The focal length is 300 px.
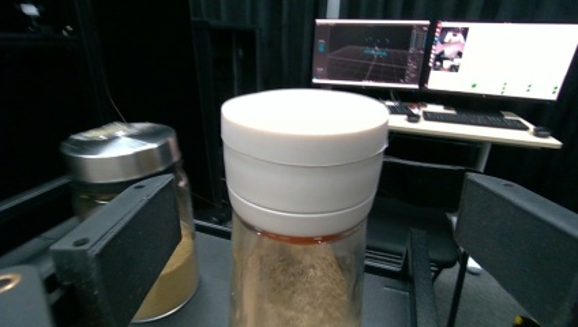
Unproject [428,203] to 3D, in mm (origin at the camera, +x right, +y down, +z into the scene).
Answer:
(415, 120, 874)

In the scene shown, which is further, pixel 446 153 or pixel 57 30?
pixel 446 153

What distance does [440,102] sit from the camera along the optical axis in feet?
5.605

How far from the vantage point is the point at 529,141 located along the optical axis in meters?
1.220

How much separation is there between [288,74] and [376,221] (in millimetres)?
1285

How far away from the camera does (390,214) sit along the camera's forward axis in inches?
44.63

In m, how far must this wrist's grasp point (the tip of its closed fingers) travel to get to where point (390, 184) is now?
0.849

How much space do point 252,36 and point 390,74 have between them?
0.843 meters

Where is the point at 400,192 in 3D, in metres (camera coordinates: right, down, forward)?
(0.332, 0.088, 0.882)

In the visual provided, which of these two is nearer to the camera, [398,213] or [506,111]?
[398,213]

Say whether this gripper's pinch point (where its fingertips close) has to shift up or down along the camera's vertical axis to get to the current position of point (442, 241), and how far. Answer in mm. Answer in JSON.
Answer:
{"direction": "down", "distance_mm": 258}

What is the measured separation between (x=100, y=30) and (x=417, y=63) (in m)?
1.553

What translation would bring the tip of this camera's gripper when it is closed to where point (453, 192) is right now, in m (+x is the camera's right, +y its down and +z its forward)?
(0.454, 0.076, 0.716)

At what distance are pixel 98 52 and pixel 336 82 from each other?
1.220 m

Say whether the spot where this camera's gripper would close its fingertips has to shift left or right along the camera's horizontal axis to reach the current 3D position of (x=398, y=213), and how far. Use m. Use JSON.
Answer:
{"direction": "right", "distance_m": 0.416}

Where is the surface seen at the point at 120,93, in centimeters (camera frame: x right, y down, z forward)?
(-75.5, -31.5, 132.6)

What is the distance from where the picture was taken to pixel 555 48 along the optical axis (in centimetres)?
139.6

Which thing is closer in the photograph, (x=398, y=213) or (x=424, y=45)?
(x=398, y=213)

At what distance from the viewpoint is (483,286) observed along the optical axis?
1.399m

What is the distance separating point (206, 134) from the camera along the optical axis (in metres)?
1.357

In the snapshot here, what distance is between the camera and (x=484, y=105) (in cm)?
164.8

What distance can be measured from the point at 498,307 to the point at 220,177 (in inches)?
56.01

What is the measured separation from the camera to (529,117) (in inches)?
63.73

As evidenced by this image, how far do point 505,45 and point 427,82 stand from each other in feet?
1.243

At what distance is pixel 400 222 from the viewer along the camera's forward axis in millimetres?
1085
